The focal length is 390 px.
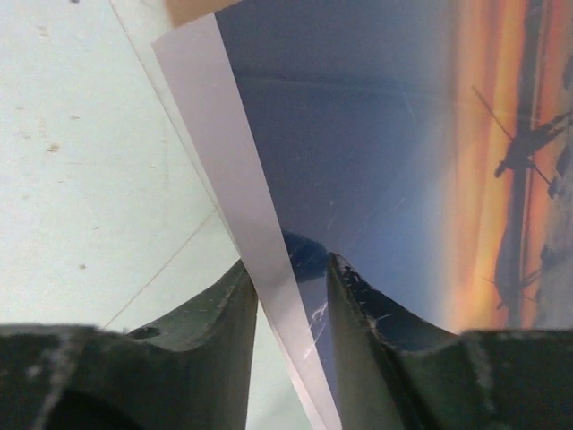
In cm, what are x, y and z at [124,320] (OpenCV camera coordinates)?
(-6.1, 4.0, 14.7)

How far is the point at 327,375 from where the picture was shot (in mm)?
207

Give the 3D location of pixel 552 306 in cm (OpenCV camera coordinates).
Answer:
(23.2, 8.0, 32.7)

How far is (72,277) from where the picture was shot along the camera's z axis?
0.132 meters

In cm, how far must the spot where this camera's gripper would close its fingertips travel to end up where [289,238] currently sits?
1.5

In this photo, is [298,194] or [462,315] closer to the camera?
[298,194]

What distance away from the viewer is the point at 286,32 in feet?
0.430

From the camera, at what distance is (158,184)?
13.3 centimetres

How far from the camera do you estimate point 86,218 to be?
4.98 inches

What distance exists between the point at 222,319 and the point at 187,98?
0.244ft

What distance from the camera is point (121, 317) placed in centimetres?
14.6

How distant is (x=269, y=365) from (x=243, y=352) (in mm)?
115

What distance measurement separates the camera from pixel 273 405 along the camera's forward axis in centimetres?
20.7

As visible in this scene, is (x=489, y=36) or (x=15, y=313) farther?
(x=489, y=36)

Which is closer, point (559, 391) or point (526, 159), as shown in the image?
point (559, 391)

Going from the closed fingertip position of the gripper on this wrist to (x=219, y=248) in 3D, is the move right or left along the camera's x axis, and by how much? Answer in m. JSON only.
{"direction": "left", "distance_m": 0.029}

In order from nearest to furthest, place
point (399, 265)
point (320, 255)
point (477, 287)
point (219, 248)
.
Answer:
point (219, 248) < point (320, 255) < point (399, 265) < point (477, 287)

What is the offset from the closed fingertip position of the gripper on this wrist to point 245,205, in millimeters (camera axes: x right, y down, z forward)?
(-18, -21, -2)

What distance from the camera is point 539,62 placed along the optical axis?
198 mm

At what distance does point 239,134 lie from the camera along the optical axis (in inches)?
5.41

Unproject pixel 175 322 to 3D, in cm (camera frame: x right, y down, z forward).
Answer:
(-2.4, 2.3, 8.1)

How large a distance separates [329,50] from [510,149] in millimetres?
137

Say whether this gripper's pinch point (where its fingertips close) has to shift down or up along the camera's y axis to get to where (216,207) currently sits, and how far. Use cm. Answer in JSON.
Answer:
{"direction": "up", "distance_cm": 2.1}

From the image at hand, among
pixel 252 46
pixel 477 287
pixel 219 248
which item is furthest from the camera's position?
pixel 477 287

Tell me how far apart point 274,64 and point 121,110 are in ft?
0.173

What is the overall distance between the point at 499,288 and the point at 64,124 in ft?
0.920
